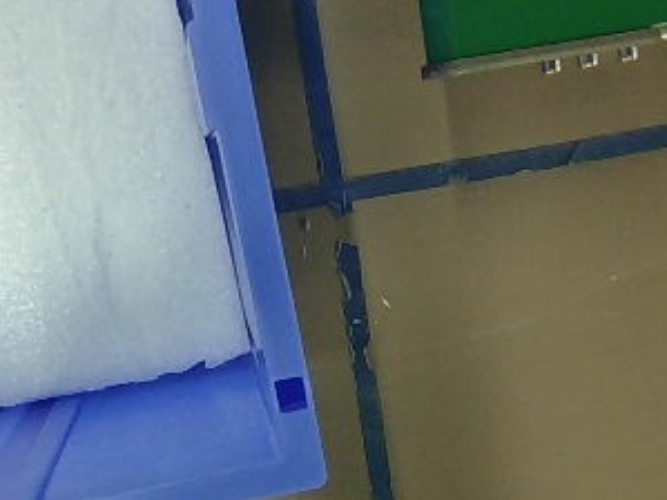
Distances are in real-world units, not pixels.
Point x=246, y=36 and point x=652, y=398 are 9.4 in apart.
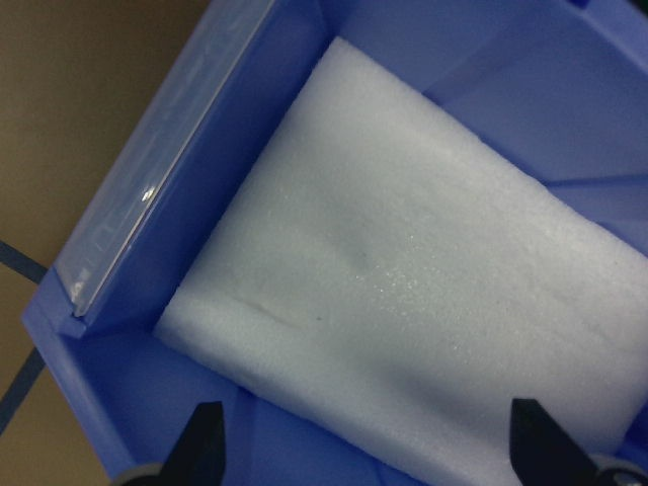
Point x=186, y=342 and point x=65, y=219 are 3.7 in apart.
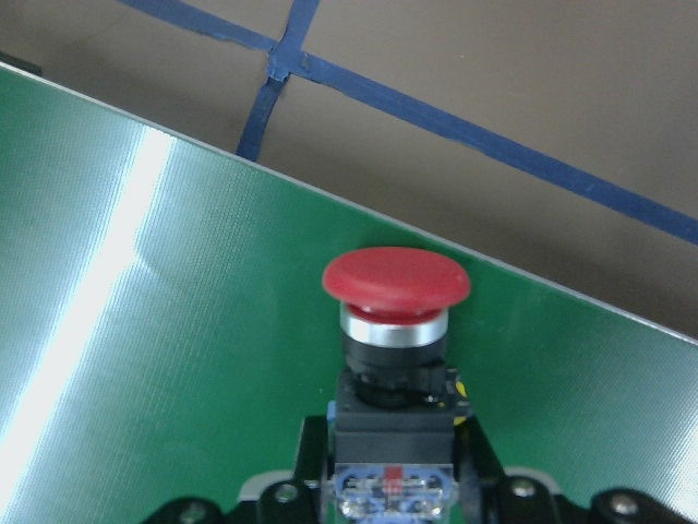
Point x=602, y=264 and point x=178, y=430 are 7.4 in apart.
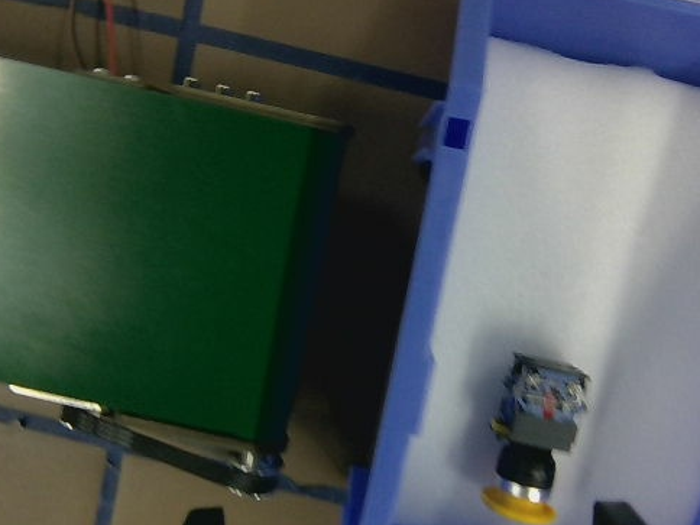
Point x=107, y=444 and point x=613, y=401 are 11.5 in apart.
